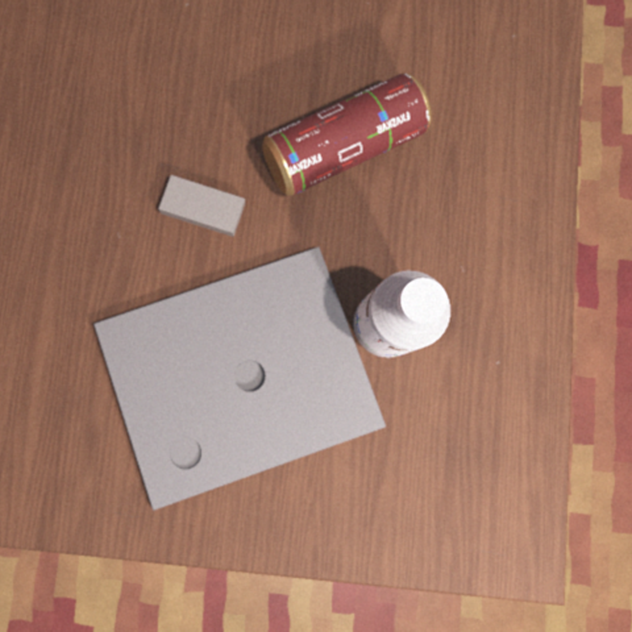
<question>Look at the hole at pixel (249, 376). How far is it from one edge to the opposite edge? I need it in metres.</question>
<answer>0.026</answer>
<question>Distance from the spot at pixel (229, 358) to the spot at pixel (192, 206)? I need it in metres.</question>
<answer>0.133</answer>
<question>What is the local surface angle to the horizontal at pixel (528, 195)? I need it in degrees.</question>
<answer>0</answer>
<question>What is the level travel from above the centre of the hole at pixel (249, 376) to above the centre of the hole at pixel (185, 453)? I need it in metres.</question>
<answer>0.080</answer>
